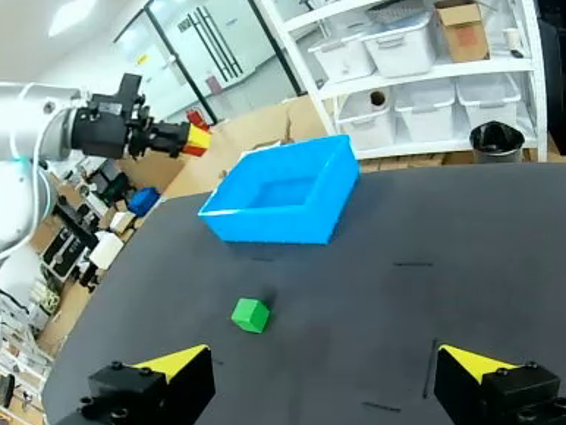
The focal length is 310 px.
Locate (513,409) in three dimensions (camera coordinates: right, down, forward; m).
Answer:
(0.056, 0.049, 0.049)

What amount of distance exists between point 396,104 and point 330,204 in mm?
1245

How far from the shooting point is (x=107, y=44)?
3.570m

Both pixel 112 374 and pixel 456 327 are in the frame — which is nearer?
pixel 112 374

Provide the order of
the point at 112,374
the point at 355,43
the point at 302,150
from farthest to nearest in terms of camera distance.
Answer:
1. the point at 355,43
2. the point at 302,150
3. the point at 112,374

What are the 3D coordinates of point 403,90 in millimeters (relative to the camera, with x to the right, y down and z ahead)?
(590, -644, 1418)

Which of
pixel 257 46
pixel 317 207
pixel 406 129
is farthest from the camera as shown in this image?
pixel 257 46

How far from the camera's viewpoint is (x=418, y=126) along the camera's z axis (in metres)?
1.386

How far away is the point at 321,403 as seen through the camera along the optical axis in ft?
0.826

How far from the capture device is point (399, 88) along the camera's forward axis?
4.663 ft

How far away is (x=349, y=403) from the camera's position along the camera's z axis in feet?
0.782

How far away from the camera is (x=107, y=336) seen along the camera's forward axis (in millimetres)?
532

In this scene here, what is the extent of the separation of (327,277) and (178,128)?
0.268m

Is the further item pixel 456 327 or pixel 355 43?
pixel 355 43

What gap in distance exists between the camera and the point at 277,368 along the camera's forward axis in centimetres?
30.6

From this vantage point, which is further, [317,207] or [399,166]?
[399,166]

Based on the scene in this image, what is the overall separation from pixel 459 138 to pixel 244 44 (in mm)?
2931

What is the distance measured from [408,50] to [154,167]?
117.84 inches

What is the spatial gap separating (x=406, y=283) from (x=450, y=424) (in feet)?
0.518

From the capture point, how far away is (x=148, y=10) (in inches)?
123.79

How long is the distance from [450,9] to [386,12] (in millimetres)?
355

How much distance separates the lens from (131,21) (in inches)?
130.17

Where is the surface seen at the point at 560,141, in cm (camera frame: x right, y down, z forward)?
(136.3, -41.4, 106.8)
